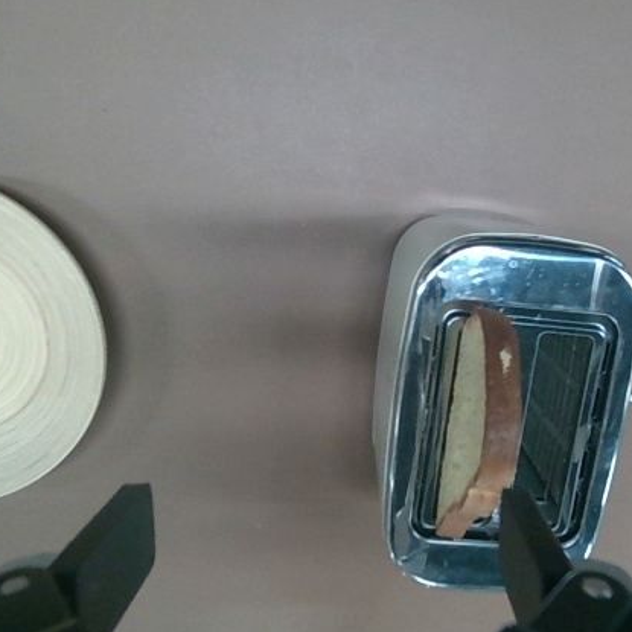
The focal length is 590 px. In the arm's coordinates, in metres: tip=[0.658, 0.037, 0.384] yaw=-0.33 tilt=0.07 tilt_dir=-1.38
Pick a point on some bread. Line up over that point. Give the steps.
Bread: pixel (481, 443)
Where the gripper would land: (342, 279)
Error right in the image: about 0.072 m
Error up in the image: about -0.042 m
Image right, in the arm's axes = (cos(yaw), sin(yaw)) = (cos(-0.33), sin(-0.33)) = (0.946, -0.324)
Image up, in the arm's axes = (-sin(yaw), cos(yaw)) = (0.324, 0.946)
Move = error right * image right + error up * image up = 0.072 * (0.946, -0.324) + (-0.042) * (0.324, 0.946) = (0.055, -0.063) m
Goal = tip + move = (0.658, 0.037) + (0.055, -0.063) = (0.713, -0.026) m
Distance to move = sqrt(0.055^2 + (-0.063)^2) = 0.084 m
Lined up already (within 0.02 m)? 0.084 >= 0.02, so no
